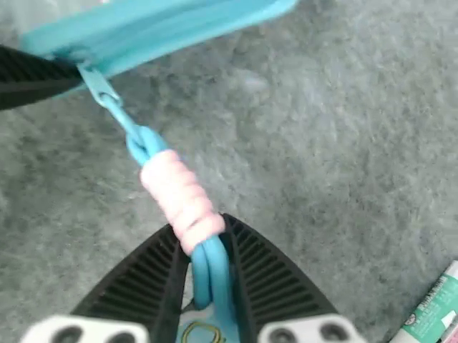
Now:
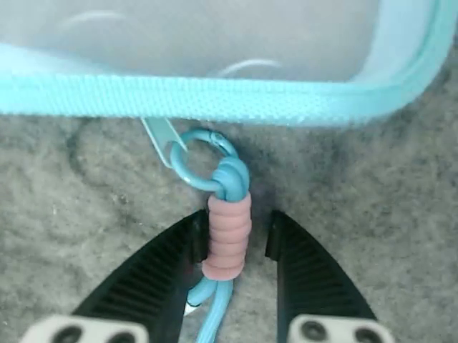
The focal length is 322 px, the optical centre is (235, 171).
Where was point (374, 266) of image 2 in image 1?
[310, 244]
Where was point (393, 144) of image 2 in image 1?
[324, 171]
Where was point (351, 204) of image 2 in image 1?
[300, 201]
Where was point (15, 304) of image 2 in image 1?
[75, 234]
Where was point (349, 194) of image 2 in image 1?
[300, 195]
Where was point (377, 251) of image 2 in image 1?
[312, 234]
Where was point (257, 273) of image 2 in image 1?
hidden
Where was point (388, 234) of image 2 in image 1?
[319, 223]
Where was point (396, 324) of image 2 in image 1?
[320, 288]
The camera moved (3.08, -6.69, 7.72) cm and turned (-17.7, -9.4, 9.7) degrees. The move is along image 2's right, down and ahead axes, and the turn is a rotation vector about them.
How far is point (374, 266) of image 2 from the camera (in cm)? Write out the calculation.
Same point in image 1: (310, 244)
Lens distortion: small
With the camera's turn undone = (310, 244) rotated by (17.7, 9.4, -9.7) degrees = (370, 126)
Parallax in y = 126 − 266 = -140 px
Pixels from centre = 126 − 171 = -45 px
Depth = (focal length × move down − pixels from centre × move ahead) ÷ parallax = (322 × (-6.69) − (-45) × 7.72) ÷ (-140) = (-2154.18 − (-347.4)) ÷ (-140) = -1806.78 ÷ (-140) = 12.9 cm
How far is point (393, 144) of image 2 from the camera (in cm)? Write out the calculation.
Same point in image 1: (324, 171)
Lens distortion: small
With the camera's turn undone = (324, 171) rotated by (17.7, 9.4, -9.7) degrees = (381, 43)
Parallax in y = 43 − 144 = -101 px
Pixels from centre = 43 − 171 = -128 px
Depth = (focal length × move down − pixels from centre × move ahead) ÷ parallax = (322 × (-6.69) − (-128) × 7.72) ÷ (-101) = (-2154.18 − (-988.16)) ÷ (-101) = -1166.02 ÷ (-101) = 11.5 cm
